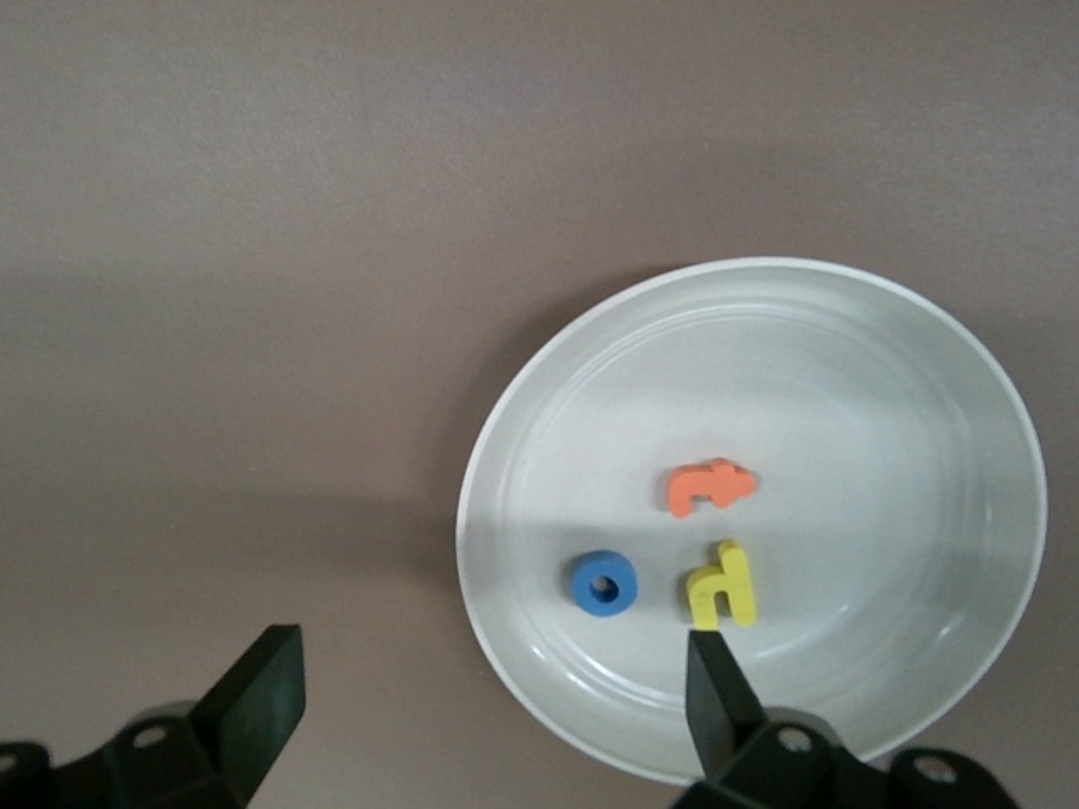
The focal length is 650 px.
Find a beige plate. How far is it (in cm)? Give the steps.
Pixel: (843, 388)
Endpoints: (457, 556), (1044, 476)
Size in pixels = sqrt((1044 - 457)**2 + (556 - 476)**2) = 592 px
Physical size ~ 19.7 cm
Depth = focal length * physical size / size in pixels = 650 * 19.7 / 592 = 21.6 cm
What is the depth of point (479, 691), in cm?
27.2
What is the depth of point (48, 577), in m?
0.268
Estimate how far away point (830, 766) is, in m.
0.099
